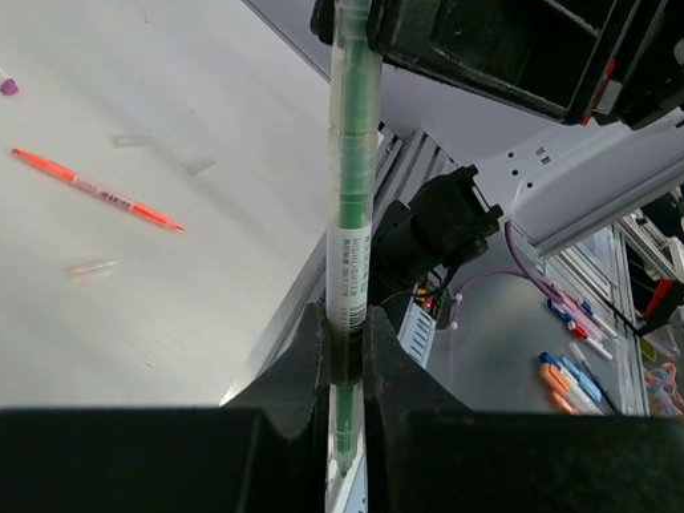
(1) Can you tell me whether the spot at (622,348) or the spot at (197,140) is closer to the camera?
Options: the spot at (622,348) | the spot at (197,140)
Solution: the spot at (197,140)
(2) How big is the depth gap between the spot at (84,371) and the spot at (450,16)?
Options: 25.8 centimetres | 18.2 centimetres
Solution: 25.8 centimetres
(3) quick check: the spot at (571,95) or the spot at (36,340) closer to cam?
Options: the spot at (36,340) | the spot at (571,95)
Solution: the spot at (571,95)
